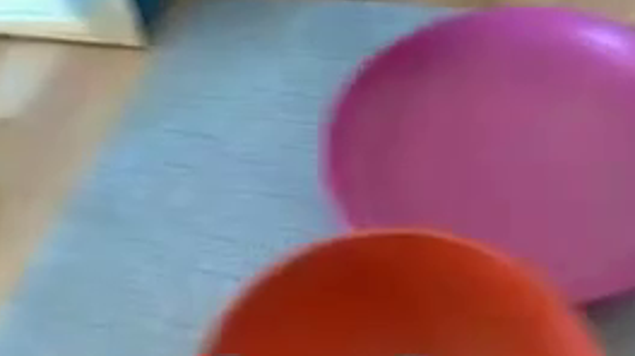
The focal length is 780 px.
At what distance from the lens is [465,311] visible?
12.66 inches

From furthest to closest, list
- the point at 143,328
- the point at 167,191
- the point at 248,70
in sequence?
the point at 248,70 > the point at 167,191 > the point at 143,328

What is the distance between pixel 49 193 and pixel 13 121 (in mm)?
74

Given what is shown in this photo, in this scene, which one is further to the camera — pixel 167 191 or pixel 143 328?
pixel 167 191

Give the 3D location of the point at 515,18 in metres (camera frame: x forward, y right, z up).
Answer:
(0.470, 0.112, 0.090)

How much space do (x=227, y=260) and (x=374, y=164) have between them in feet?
0.314

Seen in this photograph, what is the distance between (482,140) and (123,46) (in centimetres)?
24.8

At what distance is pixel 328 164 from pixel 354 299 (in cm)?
10.0

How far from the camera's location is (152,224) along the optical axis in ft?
1.403

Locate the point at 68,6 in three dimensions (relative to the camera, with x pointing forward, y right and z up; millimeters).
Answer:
(505, -162, 111)

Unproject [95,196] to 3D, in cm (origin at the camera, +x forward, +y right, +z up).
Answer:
(44.6, -13.0, -1.1)

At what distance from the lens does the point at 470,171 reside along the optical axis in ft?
1.406

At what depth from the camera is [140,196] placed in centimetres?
44.2

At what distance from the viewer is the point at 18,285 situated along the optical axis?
16.16 inches

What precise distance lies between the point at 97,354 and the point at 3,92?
0.736ft

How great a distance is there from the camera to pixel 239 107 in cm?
48.0

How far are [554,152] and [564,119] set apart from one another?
24 millimetres

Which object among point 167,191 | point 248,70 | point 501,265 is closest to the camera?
point 501,265

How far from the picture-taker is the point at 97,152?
46.8 cm

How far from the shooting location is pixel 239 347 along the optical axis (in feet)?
1.011

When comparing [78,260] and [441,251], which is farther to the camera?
[78,260]

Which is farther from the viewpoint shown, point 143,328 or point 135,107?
point 135,107

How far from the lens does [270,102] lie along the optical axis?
479 mm
